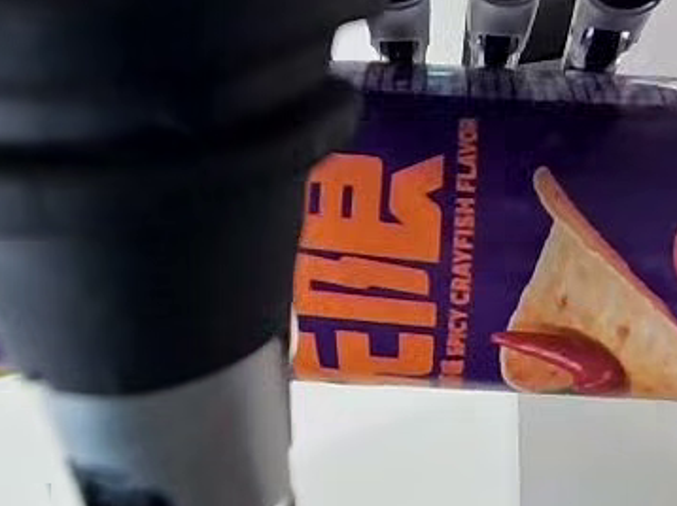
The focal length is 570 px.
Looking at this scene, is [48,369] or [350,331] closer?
[48,369]

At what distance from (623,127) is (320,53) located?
3.02 inches

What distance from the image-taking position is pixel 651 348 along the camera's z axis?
0.11 m

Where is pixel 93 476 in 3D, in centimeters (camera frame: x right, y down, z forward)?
(-2.9, 2.7, 7.5)

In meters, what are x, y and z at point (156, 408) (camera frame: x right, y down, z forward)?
(-0.021, 0.018, 0.069)

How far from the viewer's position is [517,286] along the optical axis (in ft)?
0.38

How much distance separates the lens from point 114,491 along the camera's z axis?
7.5 cm

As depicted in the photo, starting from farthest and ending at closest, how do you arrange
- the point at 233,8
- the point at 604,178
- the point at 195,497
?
1. the point at 604,178
2. the point at 195,497
3. the point at 233,8

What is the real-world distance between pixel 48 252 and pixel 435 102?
81mm

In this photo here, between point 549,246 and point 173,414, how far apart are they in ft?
0.25

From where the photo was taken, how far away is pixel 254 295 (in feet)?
0.22

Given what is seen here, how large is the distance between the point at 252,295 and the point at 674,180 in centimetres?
8.7

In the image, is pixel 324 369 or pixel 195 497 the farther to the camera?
pixel 324 369

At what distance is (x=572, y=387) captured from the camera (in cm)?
11.9

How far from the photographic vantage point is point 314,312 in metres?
0.12

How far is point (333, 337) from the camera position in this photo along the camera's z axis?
0.416ft

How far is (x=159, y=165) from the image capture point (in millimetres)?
54

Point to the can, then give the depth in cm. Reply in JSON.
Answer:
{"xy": [662, 295], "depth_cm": 10.9}
